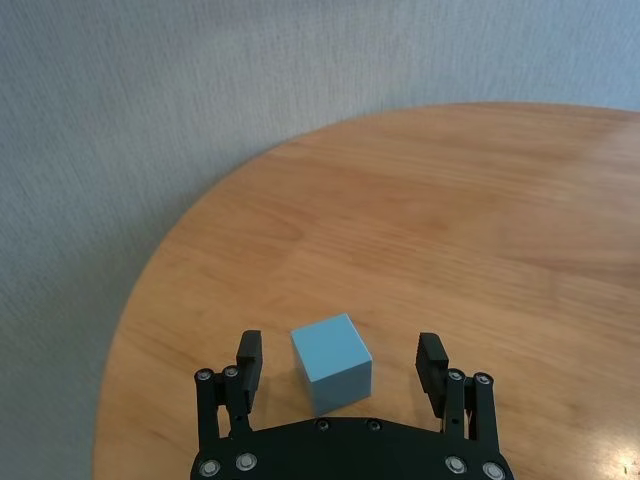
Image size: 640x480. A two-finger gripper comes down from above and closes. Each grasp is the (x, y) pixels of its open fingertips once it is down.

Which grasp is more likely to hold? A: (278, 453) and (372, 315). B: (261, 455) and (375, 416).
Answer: A

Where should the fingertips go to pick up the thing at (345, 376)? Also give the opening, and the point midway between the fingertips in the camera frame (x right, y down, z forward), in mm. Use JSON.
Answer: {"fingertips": [[281, 391], [379, 356]], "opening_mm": 53, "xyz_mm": [8, 64, 195]}

